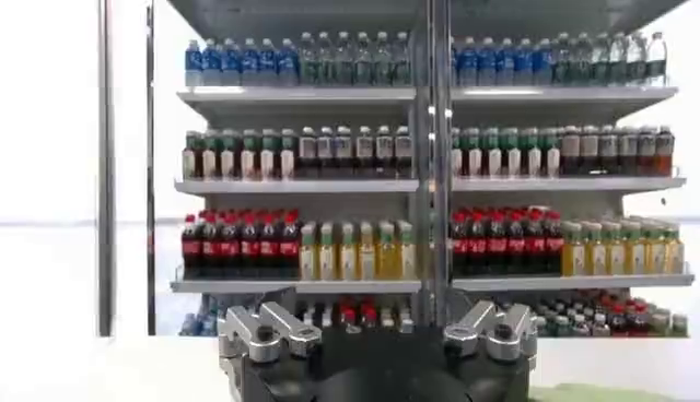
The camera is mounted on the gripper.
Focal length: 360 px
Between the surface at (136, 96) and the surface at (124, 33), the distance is 0.3 m.
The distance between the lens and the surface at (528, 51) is 1.4 m.
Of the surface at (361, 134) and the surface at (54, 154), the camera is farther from the surface at (54, 154).
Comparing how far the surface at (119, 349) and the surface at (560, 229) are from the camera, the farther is the surface at (560, 229).
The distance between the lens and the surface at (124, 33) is 1.9 m.
